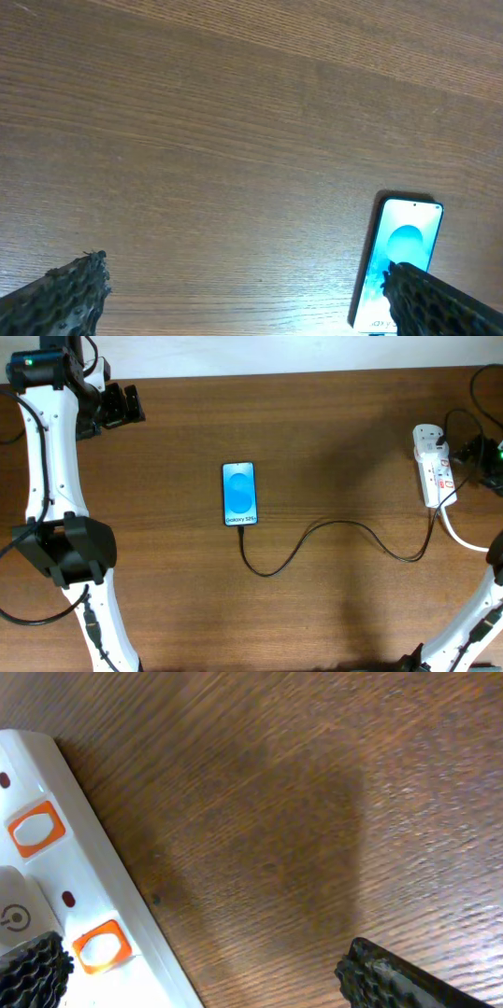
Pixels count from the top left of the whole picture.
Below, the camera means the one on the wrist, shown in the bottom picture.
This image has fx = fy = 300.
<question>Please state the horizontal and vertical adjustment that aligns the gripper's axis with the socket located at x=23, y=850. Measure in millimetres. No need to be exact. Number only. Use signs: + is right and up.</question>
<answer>(-74, 17)</answer>
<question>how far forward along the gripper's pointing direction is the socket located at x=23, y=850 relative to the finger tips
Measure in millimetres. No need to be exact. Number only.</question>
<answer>36</answer>
